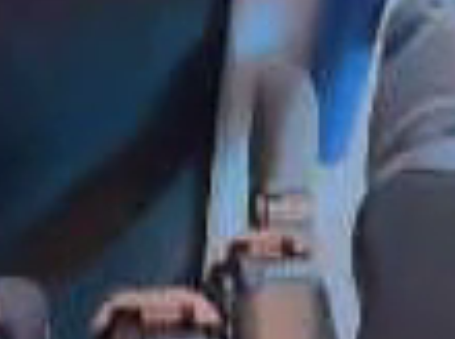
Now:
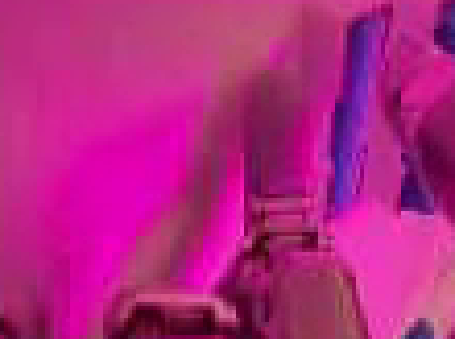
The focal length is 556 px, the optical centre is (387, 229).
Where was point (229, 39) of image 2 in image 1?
out of view
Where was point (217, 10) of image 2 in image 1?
out of view
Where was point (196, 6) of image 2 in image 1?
out of view
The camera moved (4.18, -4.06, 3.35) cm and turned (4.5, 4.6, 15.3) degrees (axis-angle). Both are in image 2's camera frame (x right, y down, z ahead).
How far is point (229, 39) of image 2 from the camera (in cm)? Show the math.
Same point in image 1: out of view, so can't triangulate
Depth by eye ~ 11.7 cm
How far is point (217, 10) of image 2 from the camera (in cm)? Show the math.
Same point in image 1: out of view, so can't triangulate
Depth by eye ~ 11.0 cm
